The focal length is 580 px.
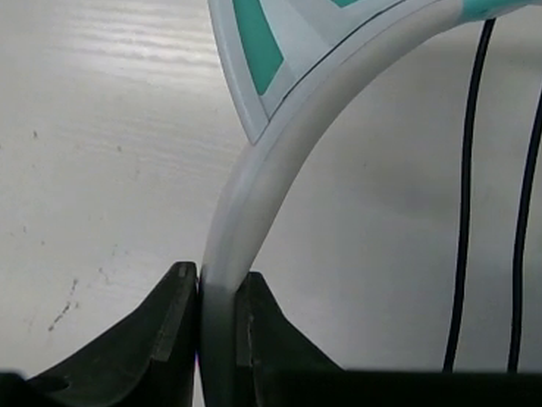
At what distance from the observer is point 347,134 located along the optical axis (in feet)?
1.00

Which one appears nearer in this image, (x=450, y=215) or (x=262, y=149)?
(x=262, y=149)

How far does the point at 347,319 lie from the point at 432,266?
5.5 cm

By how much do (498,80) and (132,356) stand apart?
10.16 inches

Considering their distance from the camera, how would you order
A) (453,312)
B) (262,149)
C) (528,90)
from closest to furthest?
1. (262,149)
2. (528,90)
3. (453,312)

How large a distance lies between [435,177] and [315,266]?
0.08 metres

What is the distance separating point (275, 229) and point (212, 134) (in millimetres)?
62

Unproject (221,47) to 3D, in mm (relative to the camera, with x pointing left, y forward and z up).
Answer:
(11, 126, 34)

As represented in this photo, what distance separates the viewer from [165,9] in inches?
11.96

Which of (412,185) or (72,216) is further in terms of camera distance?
(72,216)

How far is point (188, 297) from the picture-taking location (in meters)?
0.12

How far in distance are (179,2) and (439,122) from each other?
0.15m

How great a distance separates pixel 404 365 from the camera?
32.4 cm

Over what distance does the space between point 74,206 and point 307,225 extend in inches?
5.34

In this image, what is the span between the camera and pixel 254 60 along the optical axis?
0.415ft

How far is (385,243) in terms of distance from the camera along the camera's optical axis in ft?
1.02

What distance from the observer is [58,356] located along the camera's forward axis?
35.1 cm

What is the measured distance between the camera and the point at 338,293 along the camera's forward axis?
0.32m

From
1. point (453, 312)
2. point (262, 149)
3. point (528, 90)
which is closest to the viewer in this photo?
point (262, 149)

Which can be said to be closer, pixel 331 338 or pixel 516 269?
pixel 516 269

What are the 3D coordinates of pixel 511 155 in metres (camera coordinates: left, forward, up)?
(-0.121, 0.296, 0.024)

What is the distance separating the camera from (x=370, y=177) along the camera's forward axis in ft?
1.01

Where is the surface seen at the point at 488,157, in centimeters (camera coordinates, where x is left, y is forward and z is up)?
(-11.0, 29.8, 2.3)
